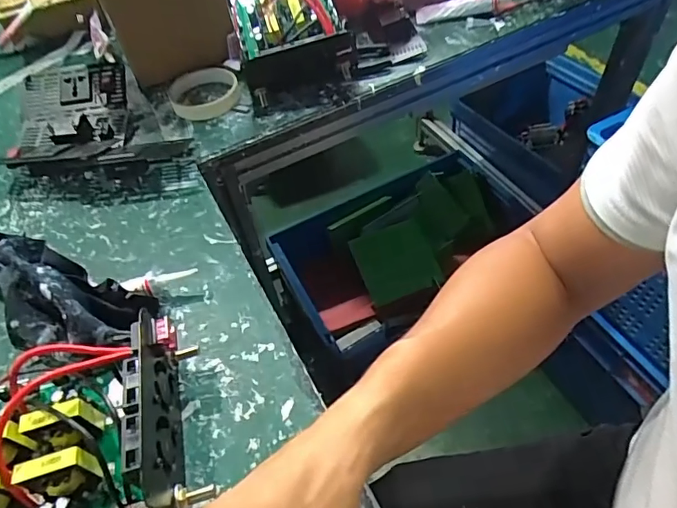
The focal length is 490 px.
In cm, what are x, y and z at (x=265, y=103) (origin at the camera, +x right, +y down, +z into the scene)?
(-8.6, -17.7, 57.1)

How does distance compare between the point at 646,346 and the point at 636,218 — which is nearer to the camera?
the point at 636,218

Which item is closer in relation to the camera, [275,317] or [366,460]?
[366,460]

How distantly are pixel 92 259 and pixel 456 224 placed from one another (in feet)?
2.729

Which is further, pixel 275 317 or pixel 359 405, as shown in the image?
pixel 275 317

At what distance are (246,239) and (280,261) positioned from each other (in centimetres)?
44.4

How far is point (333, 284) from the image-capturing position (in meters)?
1.157

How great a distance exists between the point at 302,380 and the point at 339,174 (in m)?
1.249

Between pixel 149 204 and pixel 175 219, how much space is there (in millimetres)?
41

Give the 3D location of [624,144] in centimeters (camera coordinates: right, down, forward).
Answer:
(16.3, -6.2, 28.7)

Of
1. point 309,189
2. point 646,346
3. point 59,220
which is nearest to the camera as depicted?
point 59,220

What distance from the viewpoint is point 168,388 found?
346 mm

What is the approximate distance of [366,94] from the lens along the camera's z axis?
23.19 inches

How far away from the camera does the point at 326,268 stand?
1143 millimetres

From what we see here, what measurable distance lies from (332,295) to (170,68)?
660 mm

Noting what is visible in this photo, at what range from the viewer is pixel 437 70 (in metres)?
0.612

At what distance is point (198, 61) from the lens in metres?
0.632

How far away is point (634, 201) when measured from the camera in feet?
0.932

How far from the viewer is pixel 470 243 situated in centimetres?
111.5

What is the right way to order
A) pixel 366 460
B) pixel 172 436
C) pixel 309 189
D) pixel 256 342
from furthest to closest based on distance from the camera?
pixel 309 189
pixel 256 342
pixel 172 436
pixel 366 460

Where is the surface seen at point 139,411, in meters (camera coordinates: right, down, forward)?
(-0.128, 0.101, 0.308)

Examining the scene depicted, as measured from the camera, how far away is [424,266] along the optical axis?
3.575ft

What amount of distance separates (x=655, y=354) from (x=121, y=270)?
0.796 metres
